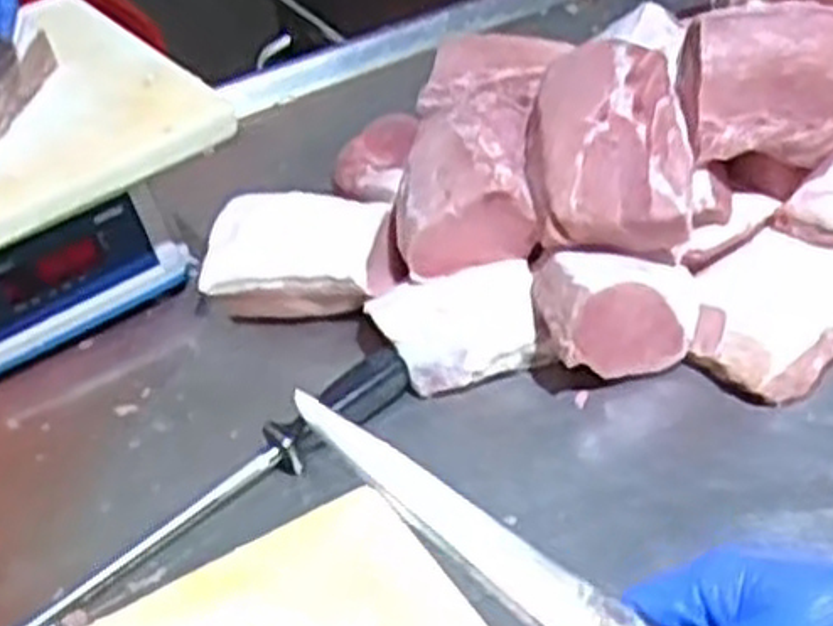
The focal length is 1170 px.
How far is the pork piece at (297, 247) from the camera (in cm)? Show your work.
Edges: (201, 265), (398, 265)
True span ~ 17.2 cm
Apparent span = 398 - 201 = 197 px
Distance = focal length * true span / apparent span = 1170 * 17.2 / 197 = 102.2 cm
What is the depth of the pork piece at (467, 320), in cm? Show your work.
Edges: (364, 313), (532, 276)
True span ~ 13.6 cm
Apparent span = sqrt((532 - 364)**2 + (313 - 276)**2) = 172 px
Distance = focal length * true span / apparent span = 1170 * 13.6 / 172 = 92.5 cm
